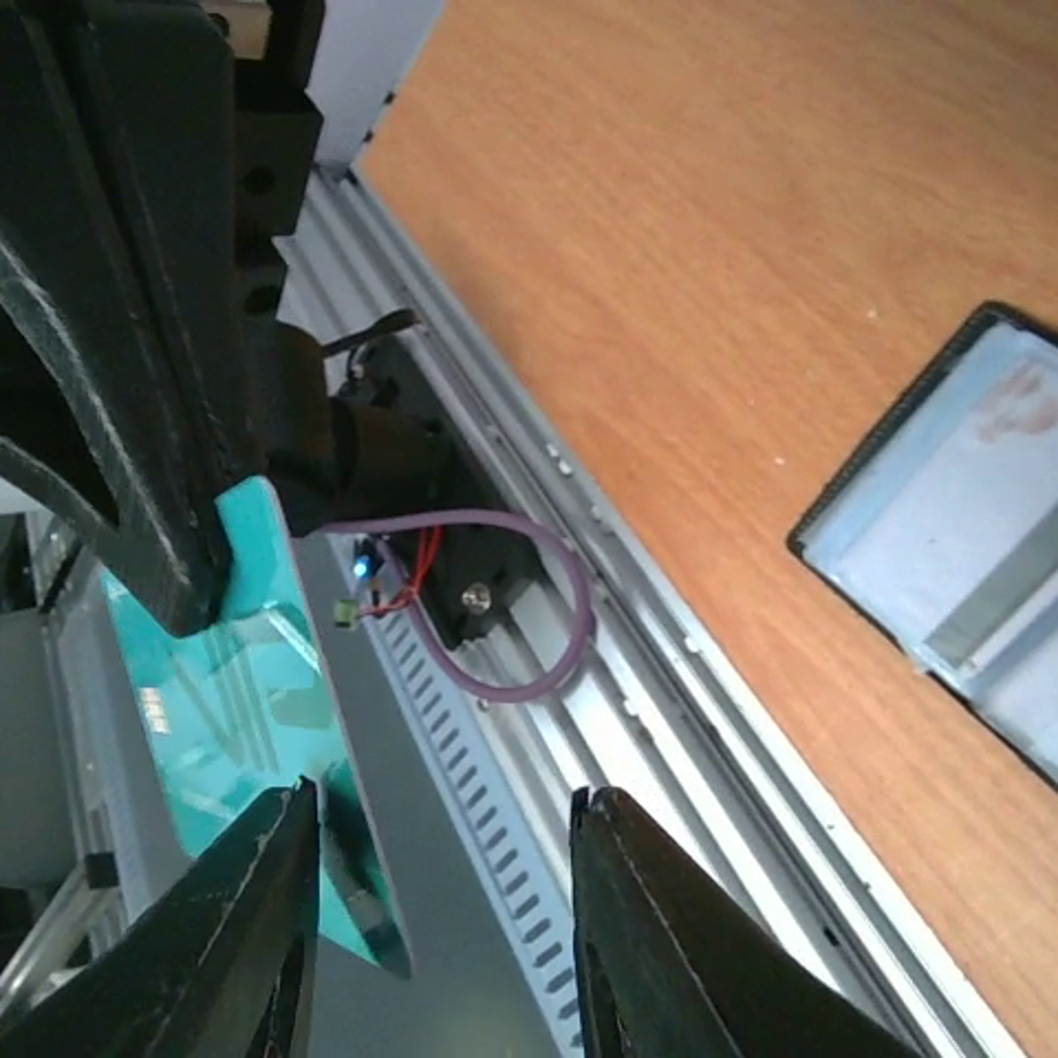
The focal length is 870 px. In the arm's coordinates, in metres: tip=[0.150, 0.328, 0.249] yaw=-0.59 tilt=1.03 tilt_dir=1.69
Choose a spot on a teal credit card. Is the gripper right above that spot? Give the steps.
Teal credit card: at (236, 704)
Where the gripper would land: (1048, 779)
Gap right in the picture ≈ -0.027 m
Gap up in the picture ≈ 0.014 m
Picture right, in the arm's axes = (cos(yaw), sin(yaw)) = (cos(-0.59), sin(-0.59)) = (0.831, -0.556)
Picture up, in the arm's axes = (-sin(yaw), cos(yaw)) = (0.556, 0.831)
Move = gap right × picture right + gap up × picture up = -0.027 × (0.831, -0.556) + 0.014 × (0.556, 0.831) = (-0.015, 0.027) m
New position = tip + move = (0.150, 0.328) + (-0.015, 0.027) = (0.135, 0.355) m
Distance to move = √((-0.015)² + 0.027²) = 0.031 m
Lined up (within 0.02 m)? 0.031 ≥ 0.02, so no
